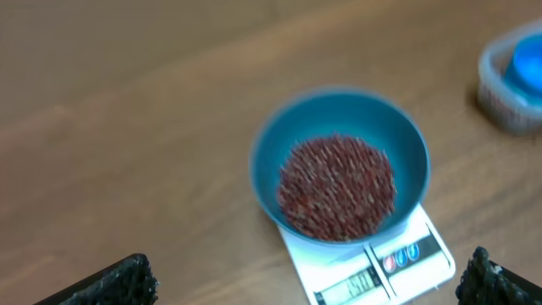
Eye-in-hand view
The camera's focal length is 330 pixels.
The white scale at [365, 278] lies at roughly 33.4 cm from the camera.
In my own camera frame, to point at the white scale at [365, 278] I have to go down.
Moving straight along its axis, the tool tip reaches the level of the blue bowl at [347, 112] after 28.2 cm.
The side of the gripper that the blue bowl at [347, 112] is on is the right.
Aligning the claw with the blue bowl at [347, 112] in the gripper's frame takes 3.7 cm right and 4.3 cm down.
